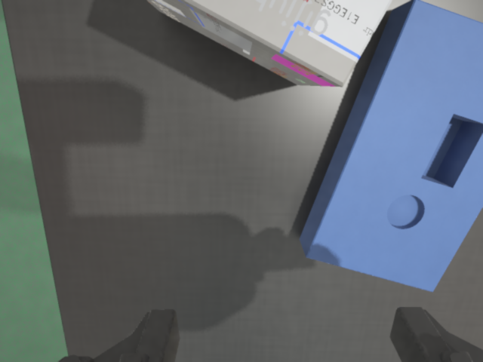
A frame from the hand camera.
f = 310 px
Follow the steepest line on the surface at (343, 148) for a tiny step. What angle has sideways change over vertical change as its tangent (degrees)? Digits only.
0

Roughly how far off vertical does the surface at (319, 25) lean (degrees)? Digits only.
90

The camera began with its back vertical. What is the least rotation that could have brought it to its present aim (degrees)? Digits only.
72

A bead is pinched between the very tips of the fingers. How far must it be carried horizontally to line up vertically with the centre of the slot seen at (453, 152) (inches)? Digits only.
3

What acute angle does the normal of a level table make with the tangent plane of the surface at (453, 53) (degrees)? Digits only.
90

